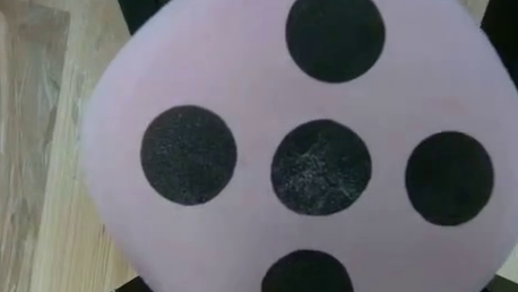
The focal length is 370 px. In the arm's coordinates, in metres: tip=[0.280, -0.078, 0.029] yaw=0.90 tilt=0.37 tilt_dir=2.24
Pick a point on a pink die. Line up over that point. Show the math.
Pink die: at (309, 163)
Going straight down, the gripper lands at: (314, 258)
Offset right in the image ≈ -0.009 m
Offset up in the image ≈ 0.024 m
Image right, in the arm's axes = (cos(yaw), sin(yaw)) = (cos(0.90), sin(0.90)) = (0.622, 0.783)
Image up, in the arm's axes = (-sin(yaw), cos(yaw)) = (-0.783, 0.622)
Move = offset right × image right + offset up × image up = -0.009 × (0.622, 0.783) + 0.024 × (-0.783, 0.622) = (-0.024, 0.008) m
New position = tip + move = (0.280, -0.078) + (-0.024, 0.008) = (0.256, -0.070) m
Distance to move = √((-0.024)² + 0.008²) = 0.025 m
Lined up before the move (within 0.02 m)? 0.025 ≥ 0.02, so no
